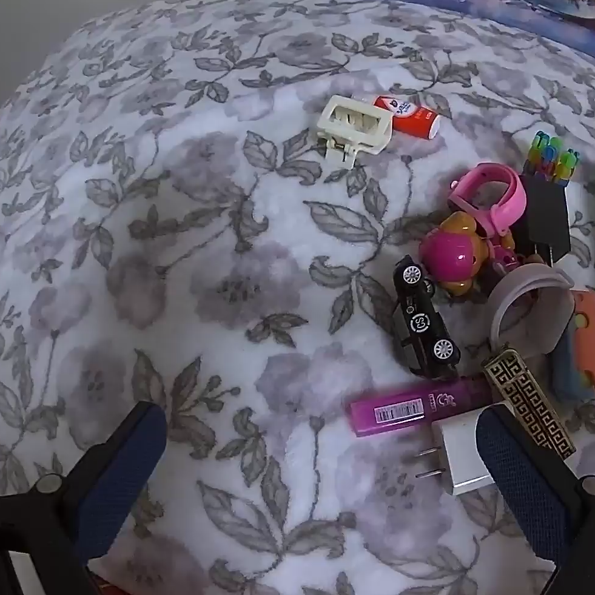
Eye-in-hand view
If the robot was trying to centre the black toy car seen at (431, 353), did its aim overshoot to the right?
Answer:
no
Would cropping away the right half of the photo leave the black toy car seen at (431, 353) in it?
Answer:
no
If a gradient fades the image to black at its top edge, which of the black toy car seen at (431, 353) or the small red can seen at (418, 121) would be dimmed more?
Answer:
the small red can
